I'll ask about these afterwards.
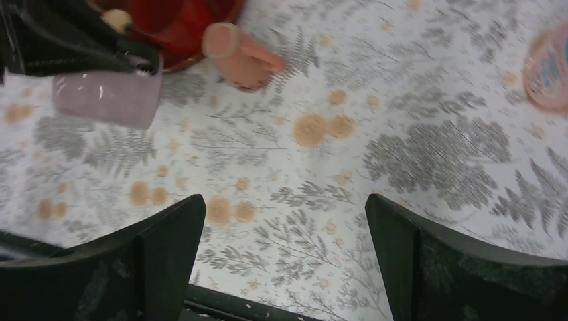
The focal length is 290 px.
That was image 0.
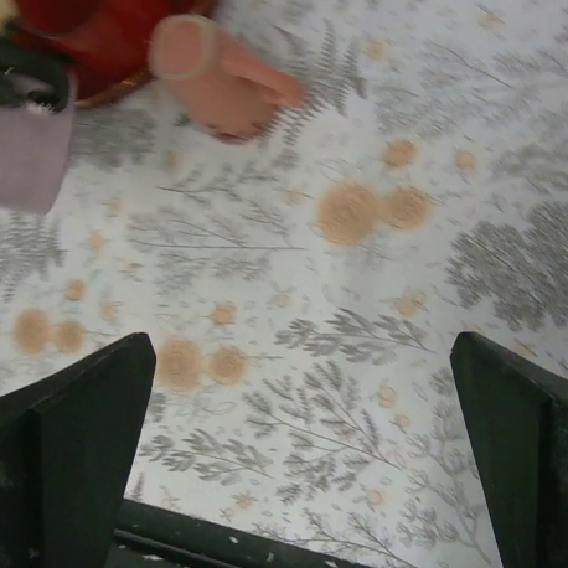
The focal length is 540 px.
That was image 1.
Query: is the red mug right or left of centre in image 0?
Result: left
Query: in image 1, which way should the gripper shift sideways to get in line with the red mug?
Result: left
